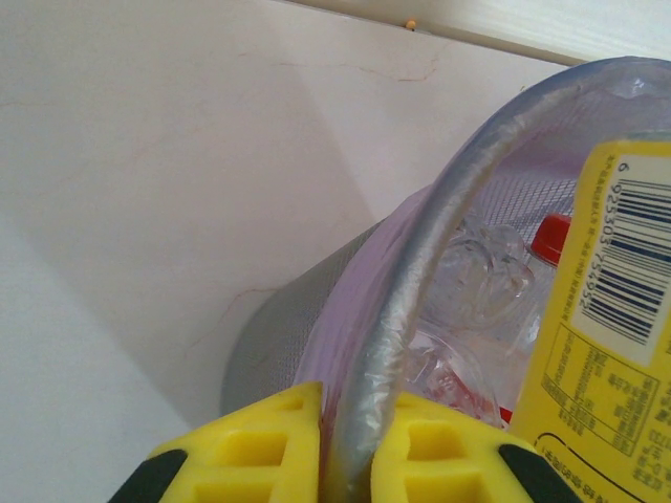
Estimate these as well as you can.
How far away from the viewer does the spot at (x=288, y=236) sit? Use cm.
36.6 centimetres

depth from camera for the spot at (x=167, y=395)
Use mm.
302 millimetres

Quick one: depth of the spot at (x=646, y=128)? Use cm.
13.1 centimetres

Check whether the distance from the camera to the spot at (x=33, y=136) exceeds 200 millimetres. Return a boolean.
true

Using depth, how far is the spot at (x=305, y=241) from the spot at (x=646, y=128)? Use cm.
27.3 centimetres

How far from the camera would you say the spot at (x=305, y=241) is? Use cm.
37.1 centimetres

